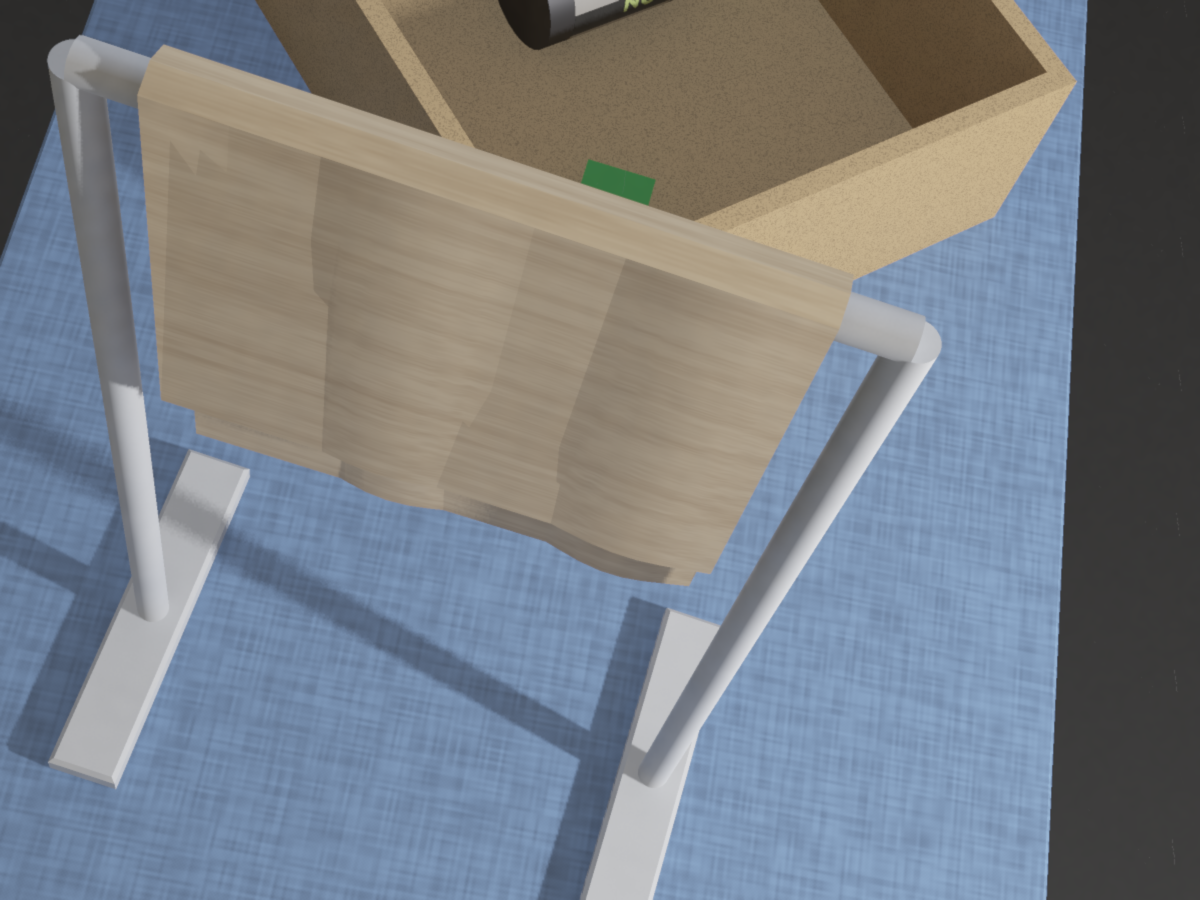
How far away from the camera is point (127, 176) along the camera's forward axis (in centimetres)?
96.3

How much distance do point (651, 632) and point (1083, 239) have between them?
4.113ft

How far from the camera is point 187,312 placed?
582 mm

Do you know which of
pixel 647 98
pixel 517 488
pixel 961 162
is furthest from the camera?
pixel 647 98

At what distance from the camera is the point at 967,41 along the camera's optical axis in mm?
976

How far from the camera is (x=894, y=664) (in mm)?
908

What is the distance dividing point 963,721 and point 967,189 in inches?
10.79

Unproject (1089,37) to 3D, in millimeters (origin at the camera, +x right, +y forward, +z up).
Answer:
(550, 2138, 464)

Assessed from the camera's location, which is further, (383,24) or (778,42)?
(778,42)

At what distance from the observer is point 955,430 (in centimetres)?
97.2

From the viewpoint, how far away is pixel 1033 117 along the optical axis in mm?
941

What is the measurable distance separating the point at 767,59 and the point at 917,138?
0.596ft

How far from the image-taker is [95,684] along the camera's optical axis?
83.1 cm

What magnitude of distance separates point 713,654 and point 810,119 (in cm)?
42.8

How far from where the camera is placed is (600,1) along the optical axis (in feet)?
3.283

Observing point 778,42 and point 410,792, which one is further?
point 778,42

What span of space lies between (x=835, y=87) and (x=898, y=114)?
3.8 cm

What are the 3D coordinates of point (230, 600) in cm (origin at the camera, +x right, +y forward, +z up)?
(-16.9, 87.1, -6.9)

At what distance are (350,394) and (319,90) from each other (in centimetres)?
43.3

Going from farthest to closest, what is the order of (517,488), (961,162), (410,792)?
(961,162) → (410,792) → (517,488)

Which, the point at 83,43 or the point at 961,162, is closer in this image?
the point at 83,43

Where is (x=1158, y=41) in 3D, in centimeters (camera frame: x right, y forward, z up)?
(63.2, 215.1, 46.2)

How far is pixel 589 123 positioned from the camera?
3.342 feet
